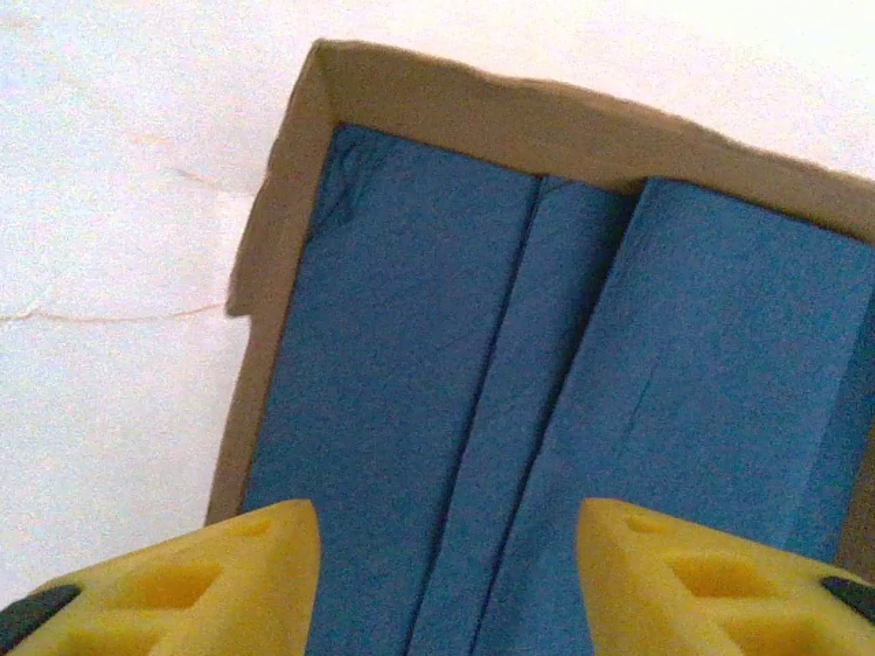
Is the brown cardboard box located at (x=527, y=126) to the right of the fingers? yes
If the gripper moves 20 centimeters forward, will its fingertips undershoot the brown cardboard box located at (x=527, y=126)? no
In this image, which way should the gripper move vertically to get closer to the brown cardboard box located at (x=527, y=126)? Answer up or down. up
